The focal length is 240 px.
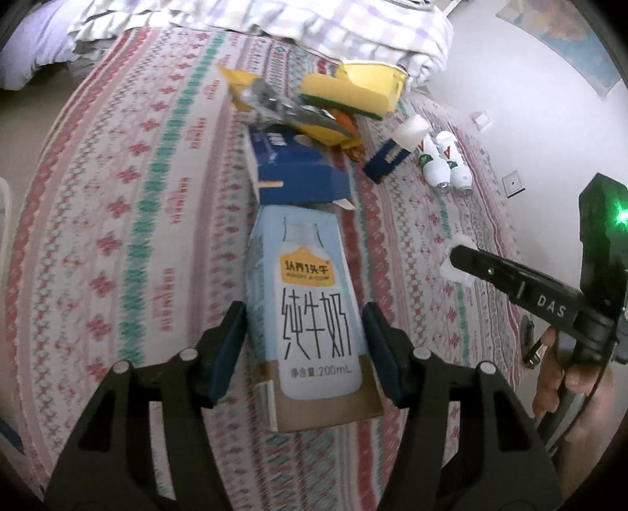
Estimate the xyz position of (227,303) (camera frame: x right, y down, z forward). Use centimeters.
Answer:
(-4.9, 3.5, 14.5)

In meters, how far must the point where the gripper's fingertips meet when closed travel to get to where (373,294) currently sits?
0.08

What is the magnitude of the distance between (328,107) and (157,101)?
176mm

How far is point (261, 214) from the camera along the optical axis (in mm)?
133

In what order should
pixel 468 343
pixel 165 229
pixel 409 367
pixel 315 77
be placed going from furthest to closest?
1. pixel 468 343
2. pixel 315 77
3. pixel 165 229
4. pixel 409 367

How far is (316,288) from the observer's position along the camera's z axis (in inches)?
4.43

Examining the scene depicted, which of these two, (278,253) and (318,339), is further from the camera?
(278,253)

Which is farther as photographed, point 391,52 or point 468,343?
point 391,52

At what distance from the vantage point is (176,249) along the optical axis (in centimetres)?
14.3

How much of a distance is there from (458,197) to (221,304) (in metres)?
0.34

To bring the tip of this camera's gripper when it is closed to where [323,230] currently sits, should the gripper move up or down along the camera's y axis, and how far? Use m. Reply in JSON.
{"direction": "up", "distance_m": 0.044}

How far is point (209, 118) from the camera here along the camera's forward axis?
18.8 centimetres

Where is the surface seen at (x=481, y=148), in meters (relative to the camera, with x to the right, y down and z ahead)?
(0.440, -0.246, 0.446)

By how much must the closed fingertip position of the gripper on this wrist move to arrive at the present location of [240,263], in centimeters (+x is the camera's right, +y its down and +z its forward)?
(-4.2, -2.4, 2.7)

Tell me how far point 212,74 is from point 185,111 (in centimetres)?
7.5

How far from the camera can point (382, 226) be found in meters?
0.22

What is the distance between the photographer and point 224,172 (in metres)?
0.18

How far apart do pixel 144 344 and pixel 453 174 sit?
1.290 feet

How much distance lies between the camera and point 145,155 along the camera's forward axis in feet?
0.50

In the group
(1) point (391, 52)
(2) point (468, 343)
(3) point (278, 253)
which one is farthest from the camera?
(1) point (391, 52)

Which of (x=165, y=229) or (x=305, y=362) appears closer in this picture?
(x=305, y=362)

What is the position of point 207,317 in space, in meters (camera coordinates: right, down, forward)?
(-0.060, 0.043, 0.137)

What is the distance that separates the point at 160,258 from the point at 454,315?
0.915 ft

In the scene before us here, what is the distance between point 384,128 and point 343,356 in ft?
0.97

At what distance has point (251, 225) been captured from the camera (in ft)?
0.56

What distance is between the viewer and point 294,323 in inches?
3.85

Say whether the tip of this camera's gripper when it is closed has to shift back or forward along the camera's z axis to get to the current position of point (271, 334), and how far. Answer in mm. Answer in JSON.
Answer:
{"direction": "back", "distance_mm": 39}
